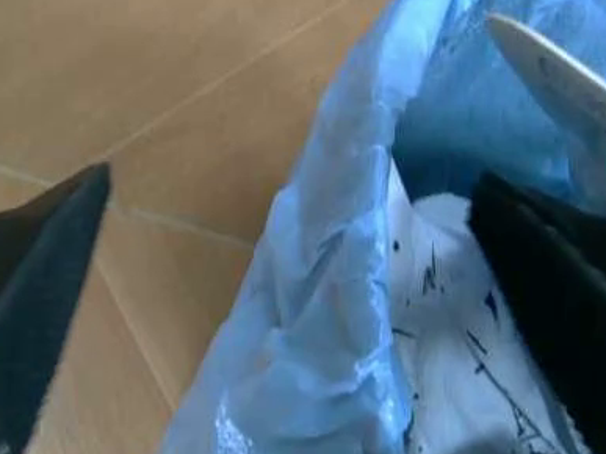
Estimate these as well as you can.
Taking depth into account, pixel 534,5 and pixel 268,91 are 26.4 centimetres apart.
Of the pair pixel 268,91 and pixel 229,257, the one farther out is pixel 268,91.
The straight-line distance between pixel 296,57 and pixel 83,406 is 27.4 centimetres.
The distance from the camera to pixel 101,439 is 29.5 centimetres.
